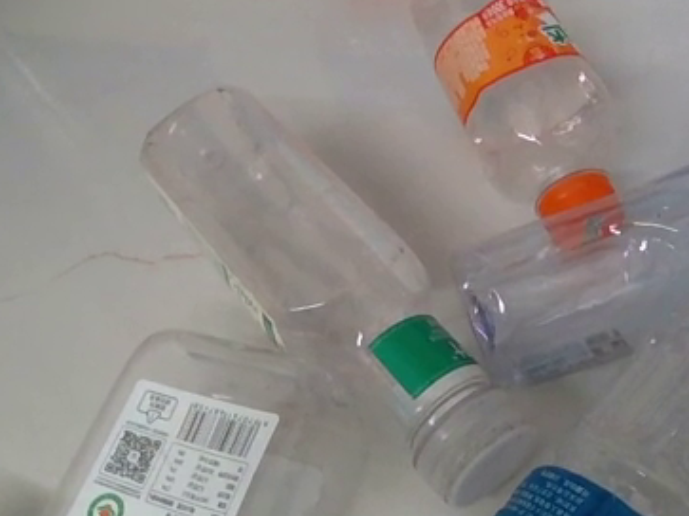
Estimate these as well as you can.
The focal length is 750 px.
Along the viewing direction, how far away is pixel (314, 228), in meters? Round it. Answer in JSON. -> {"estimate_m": 0.29}
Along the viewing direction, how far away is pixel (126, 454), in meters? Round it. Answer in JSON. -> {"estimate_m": 0.25}
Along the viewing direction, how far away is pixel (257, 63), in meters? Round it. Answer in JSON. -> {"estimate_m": 0.45}
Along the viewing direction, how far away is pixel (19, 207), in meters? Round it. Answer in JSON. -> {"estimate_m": 0.44}
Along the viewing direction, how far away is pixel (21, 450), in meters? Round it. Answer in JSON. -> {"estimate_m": 0.33}
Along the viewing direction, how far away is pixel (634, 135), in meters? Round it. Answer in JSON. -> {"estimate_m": 0.34}
